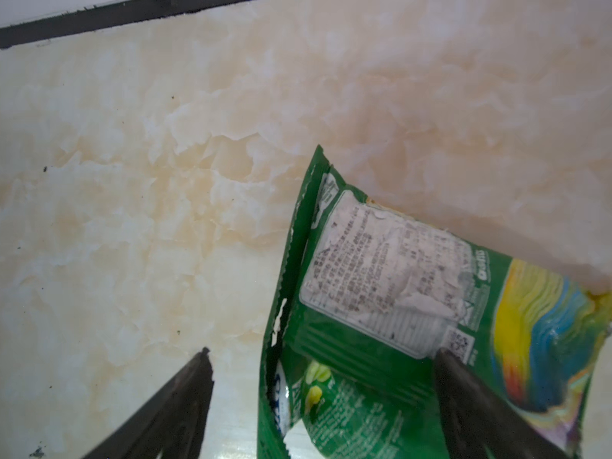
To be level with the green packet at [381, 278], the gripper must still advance 2 centimeters.
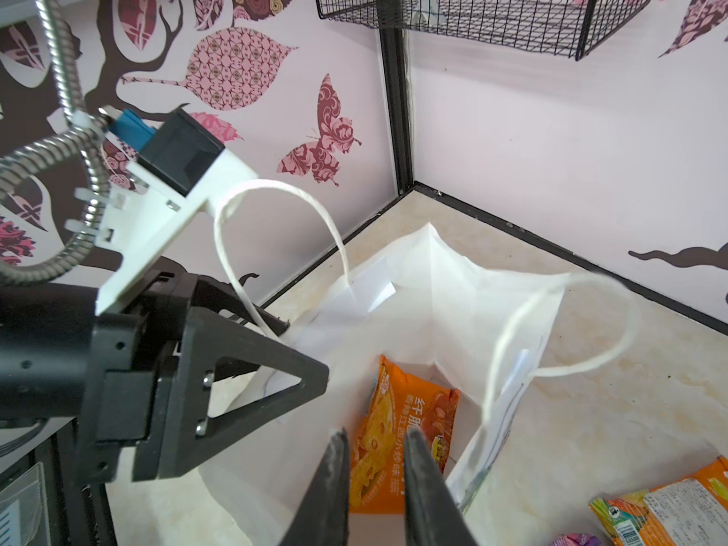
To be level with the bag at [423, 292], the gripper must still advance 18 centimeters.
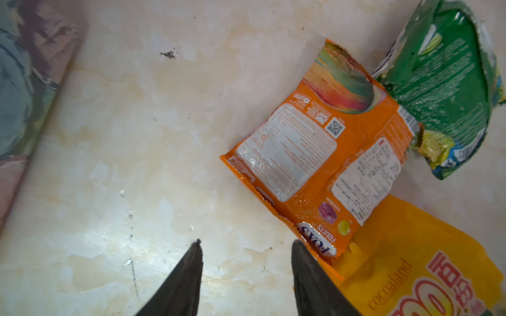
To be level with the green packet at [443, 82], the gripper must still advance 9 centimeters.
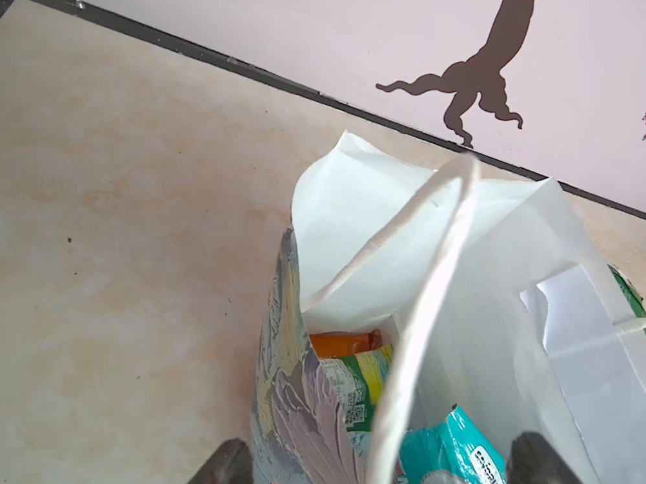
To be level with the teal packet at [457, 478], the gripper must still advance 8 centimeters.
